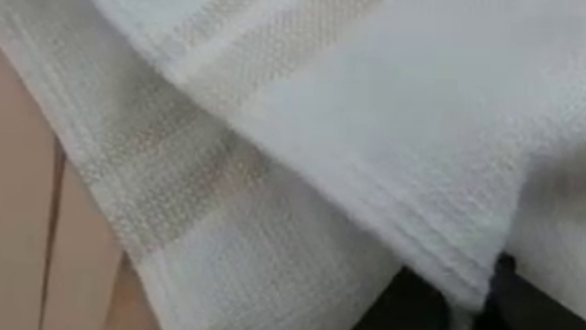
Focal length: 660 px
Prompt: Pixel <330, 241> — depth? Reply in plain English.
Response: From where the picture was taken, pixel <330, 241> is about 11.2 cm away.

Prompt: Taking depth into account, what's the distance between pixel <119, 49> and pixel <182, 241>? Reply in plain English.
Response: The estimated distance from pixel <182, 241> to pixel <119, 49> is 3.7 cm.

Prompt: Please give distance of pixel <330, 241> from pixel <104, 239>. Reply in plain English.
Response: The segment joining pixel <330, 241> and pixel <104, 239> has a length of 4.1 cm.

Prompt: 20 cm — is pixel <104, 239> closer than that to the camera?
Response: yes

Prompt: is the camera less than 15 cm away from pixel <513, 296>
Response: yes

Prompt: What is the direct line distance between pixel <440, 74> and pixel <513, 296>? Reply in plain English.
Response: Taking depth into account, pixel <440, 74> and pixel <513, 296> are 4.0 cm apart.

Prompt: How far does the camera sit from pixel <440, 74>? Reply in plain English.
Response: In this image, the depth of pixel <440, 74> is roughly 10.8 cm.

